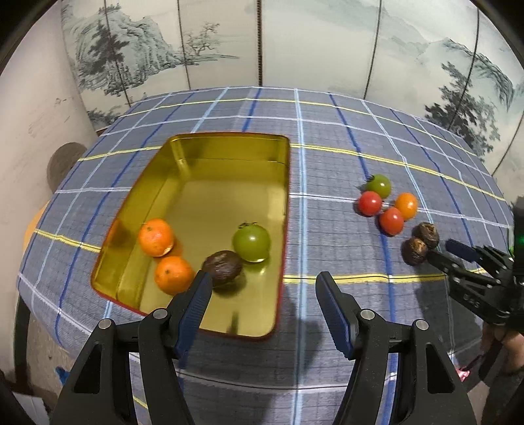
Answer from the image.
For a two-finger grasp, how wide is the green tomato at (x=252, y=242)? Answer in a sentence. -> From the image, the width of the green tomato at (x=252, y=242) is estimated at 34 millimetres.
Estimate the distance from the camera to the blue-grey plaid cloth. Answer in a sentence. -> The estimated depth of the blue-grey plaid cloth from the camera is 134 millimetres.
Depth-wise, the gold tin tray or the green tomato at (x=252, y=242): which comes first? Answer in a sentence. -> Comparing the gold tin tray and the green tomato at (x=252, y=242), the smaller distance from the camera belongs to the green tomato.
